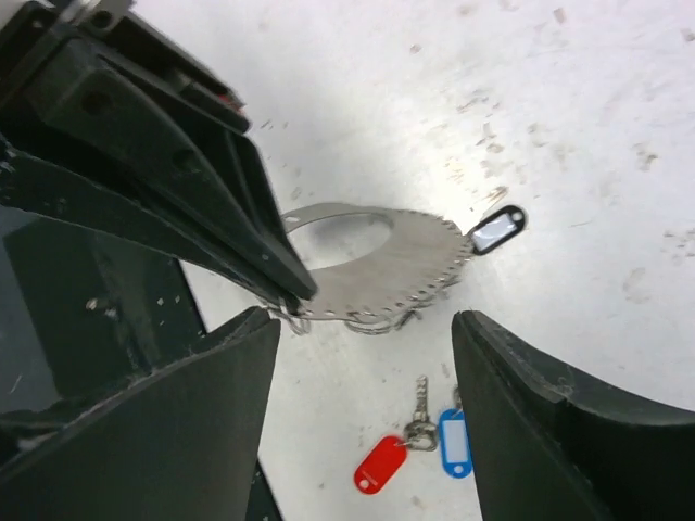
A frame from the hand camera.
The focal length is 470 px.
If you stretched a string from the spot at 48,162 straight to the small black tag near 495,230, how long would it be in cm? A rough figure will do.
About 28 cm.
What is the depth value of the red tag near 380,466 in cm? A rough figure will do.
About 34 cm.
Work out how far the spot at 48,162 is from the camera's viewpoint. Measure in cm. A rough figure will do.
About 14 cm.
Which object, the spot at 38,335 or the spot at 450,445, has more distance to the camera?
The spot at 38,335.
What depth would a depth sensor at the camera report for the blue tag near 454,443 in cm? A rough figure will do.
About 33 cm.
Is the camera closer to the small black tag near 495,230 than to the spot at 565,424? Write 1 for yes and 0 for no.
0
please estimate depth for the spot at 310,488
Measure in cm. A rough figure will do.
About 35 cm.
